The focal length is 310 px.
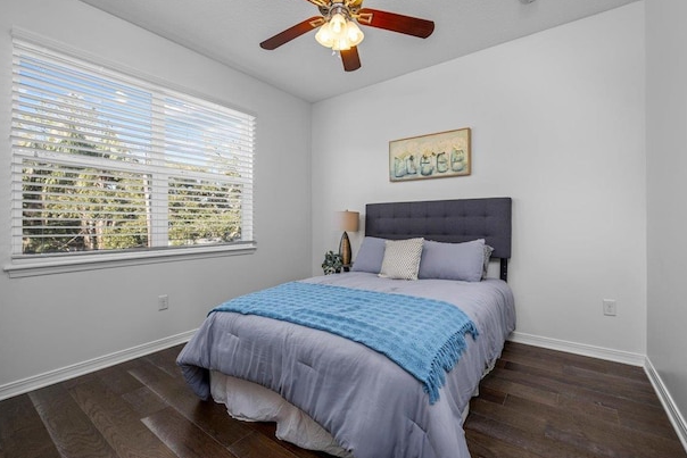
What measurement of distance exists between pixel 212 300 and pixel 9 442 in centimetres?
168

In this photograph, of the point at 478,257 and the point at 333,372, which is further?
the point at 478,257

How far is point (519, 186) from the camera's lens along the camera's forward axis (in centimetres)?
281

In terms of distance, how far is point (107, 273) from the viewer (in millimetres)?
2477

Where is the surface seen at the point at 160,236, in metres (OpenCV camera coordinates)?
(-1.65, 0.07, 2.82)

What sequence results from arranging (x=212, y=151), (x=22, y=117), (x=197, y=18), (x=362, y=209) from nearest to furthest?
(x=22, y=117), (x=197, y=18), (x=212, y=151), (x=362, y=209)

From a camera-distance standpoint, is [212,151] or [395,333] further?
[212,151]

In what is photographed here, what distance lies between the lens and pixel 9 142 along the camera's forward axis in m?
2.06

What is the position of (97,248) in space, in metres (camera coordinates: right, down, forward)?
(-1.94, 0.15, 2.47)

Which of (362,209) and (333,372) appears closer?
(333,372)

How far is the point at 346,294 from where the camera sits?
2126 mm

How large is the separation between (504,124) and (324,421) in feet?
9.38

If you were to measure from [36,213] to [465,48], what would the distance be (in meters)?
3.76

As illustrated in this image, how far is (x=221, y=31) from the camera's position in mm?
2700

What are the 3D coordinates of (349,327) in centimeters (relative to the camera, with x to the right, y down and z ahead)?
(3, 47, 148)

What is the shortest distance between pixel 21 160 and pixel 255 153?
191 centimetres

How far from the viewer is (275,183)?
383cm

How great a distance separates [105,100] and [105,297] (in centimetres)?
155

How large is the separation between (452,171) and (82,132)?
10.4 ft

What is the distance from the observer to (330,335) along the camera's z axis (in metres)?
1.45

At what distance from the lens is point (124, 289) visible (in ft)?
8.42

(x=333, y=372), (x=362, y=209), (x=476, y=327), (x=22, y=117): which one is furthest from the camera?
(x=362, y=209)

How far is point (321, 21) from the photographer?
1.85 meters
